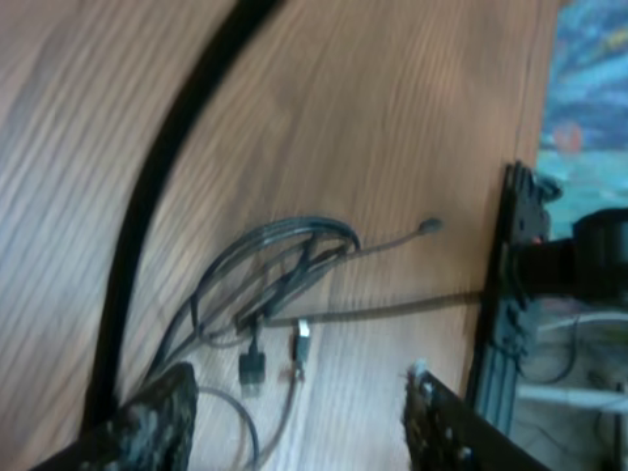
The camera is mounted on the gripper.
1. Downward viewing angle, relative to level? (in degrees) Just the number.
57
